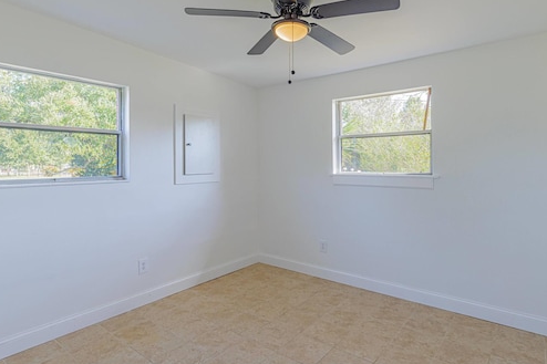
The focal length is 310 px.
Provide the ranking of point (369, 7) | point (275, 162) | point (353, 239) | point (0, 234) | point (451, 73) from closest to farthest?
point (369, 7)
point (0, 234)
point (451, 73)
point (353, 239)
point (275, 162)

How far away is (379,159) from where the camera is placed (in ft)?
10.4

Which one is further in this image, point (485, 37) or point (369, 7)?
point (485, 37)

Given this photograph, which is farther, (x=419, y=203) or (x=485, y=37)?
(x=419, y=203)

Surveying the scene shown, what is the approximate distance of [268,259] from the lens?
408 centimetres

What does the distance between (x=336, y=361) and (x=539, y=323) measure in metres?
1.62

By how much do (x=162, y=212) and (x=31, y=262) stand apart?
41.1 inches

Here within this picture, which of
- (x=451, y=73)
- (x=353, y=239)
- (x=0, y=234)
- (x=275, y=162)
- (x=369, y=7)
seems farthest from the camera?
(x=275, y=162)

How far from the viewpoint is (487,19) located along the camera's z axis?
2044mm

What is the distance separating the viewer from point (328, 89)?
11.2 feet

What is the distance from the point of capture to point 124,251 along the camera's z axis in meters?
2.83

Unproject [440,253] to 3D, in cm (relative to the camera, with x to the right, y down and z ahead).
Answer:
(150, 64, 279)

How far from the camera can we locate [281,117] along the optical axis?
385 cm

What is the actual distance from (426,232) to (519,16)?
6.03ft

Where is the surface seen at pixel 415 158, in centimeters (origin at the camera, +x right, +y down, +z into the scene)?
(137, -23, 292)

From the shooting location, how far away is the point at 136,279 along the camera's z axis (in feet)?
9.63

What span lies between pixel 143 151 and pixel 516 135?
3.18 metres

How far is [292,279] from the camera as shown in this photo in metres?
3.56

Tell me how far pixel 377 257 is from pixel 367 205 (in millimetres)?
528

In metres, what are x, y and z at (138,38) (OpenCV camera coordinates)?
(-1.12, -1.21, 2.57)

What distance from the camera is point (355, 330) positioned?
2476 millimetres

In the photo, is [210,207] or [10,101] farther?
[210,207]

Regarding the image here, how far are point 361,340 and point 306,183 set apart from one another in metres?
1.78
